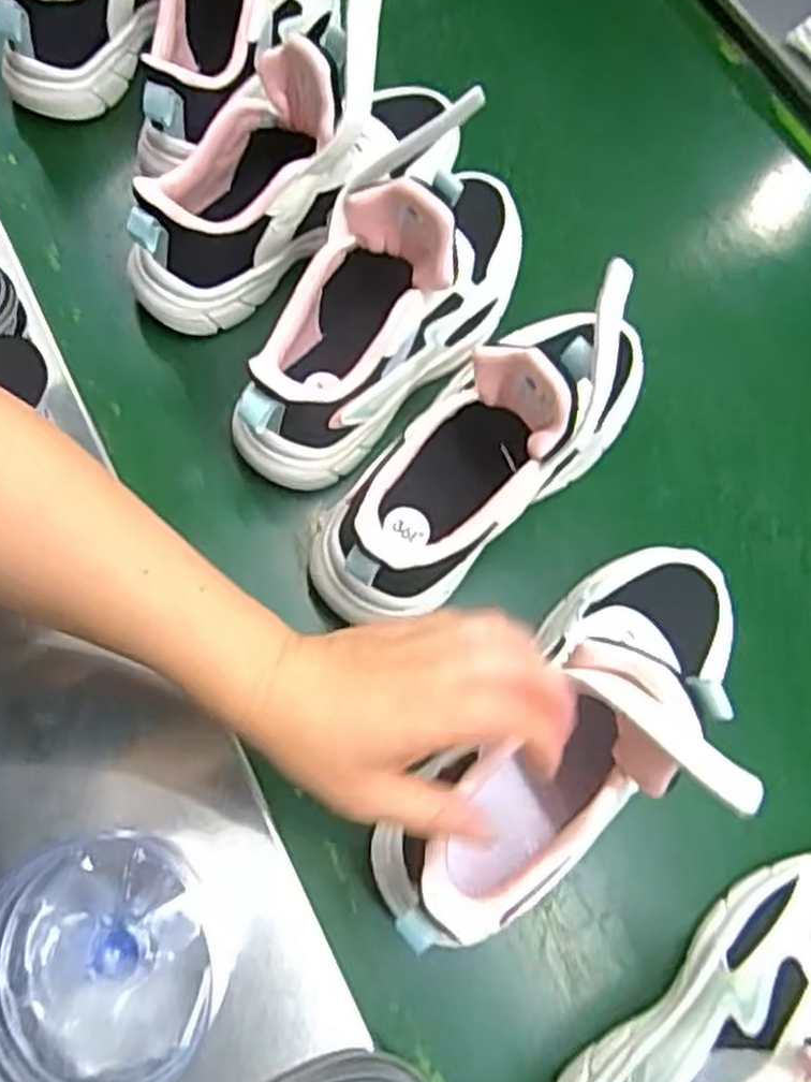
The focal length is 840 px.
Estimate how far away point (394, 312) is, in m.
0.440
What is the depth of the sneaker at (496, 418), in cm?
44.5
